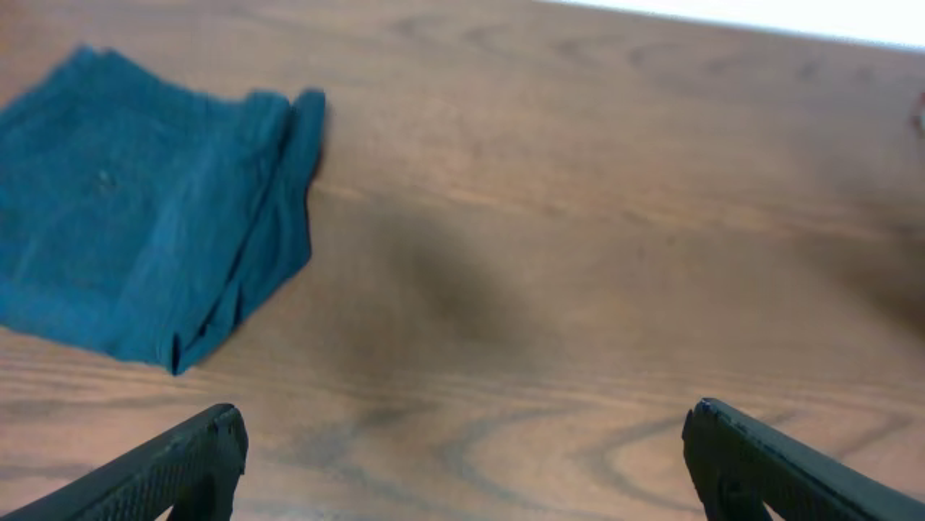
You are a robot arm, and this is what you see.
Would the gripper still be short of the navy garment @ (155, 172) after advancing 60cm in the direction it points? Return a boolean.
False

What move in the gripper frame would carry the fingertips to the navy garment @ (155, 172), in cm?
left: 26.1, down: 3.3, forward: 31.3

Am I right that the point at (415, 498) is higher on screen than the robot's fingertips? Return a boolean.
False

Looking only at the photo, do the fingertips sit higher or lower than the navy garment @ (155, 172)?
Lower

